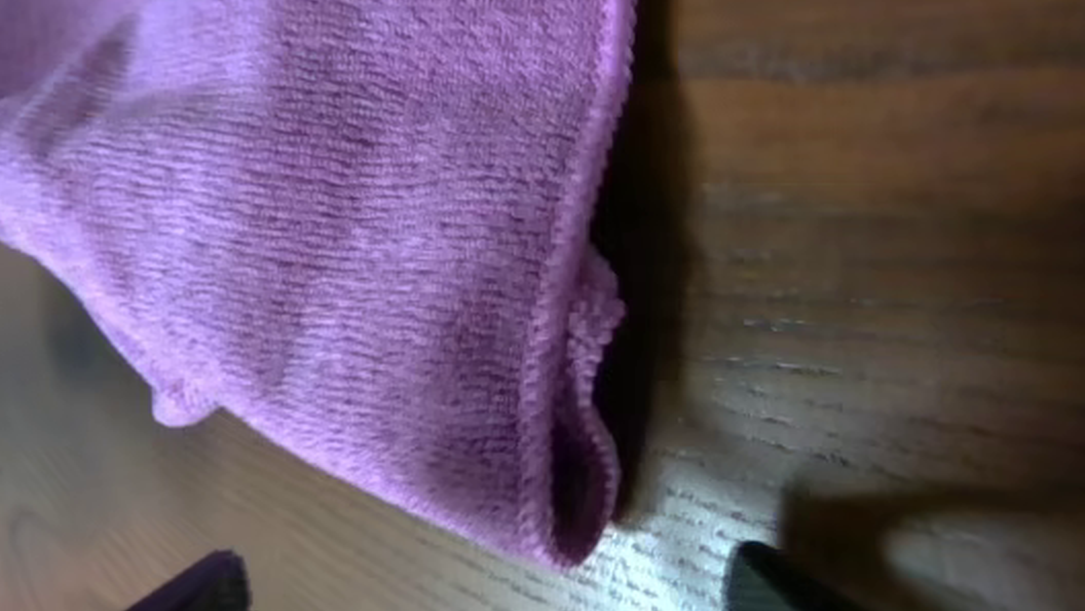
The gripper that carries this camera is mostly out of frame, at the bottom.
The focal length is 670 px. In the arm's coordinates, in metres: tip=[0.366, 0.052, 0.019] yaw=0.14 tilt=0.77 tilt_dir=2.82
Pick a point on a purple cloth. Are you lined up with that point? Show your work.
Purple cloth: at (286, 161)
Going straight down, the gripper lands at: (532, 566)
Offset right in the image ≈ -0.047 m
Offset up in the image ≈ 0.066 m
Image right, in the arm's axes = (cos(yaw), sin(yaw)) = (cos(0.14), sin(0.14)) = (0.990, 0.140)
Image up, in the arm's axes = (-sin(yaw), cos(yaw)) = (-0.140, 0.990)
Move = offset right × image right + offset up × image up = -0.047 × (0.990, 0.140) + 0.066 × (-0.140, 0.990) = (-0.056, 0.059) m
Goal = tip + move = (0.366, 0.052) + (-0.056, 0.059) = (0.310, 0.111) m
Length of the move = √((-0.056)² + 0.059²) = 0.081 m
Lined up (within 0.02 m)? 0.081 ≥ 0.02, so no
